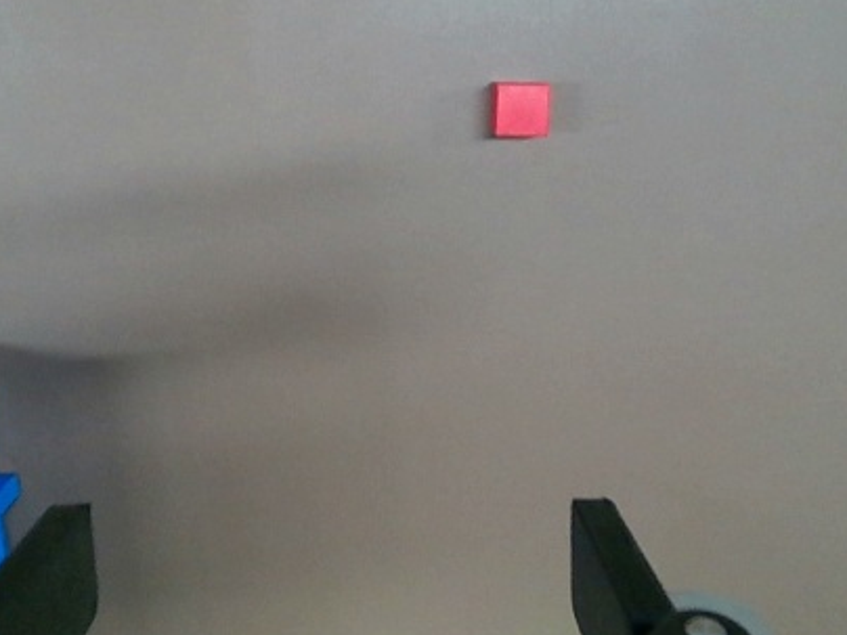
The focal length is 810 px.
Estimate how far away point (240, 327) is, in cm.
60.6
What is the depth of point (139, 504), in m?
0.64
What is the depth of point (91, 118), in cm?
57.6
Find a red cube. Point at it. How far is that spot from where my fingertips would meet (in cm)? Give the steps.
Where the fingertips would meet: pixel (333, 516), depth ≈ 16.4 cm
Red cube: pixel (518, 112), depth ≈ 53.9 cm
Ahead = object depth - fingertip depth = 53.9 - 16.4 = 37.5 cm
Right of the fingertips ≈ 9.8 cm
Down from the fingertips ≈ -13.2 cm
Total distance = √(ahead² + right² + down²) = √(37.5² + 9.8² + (-13.2)²) = 40.9 cm
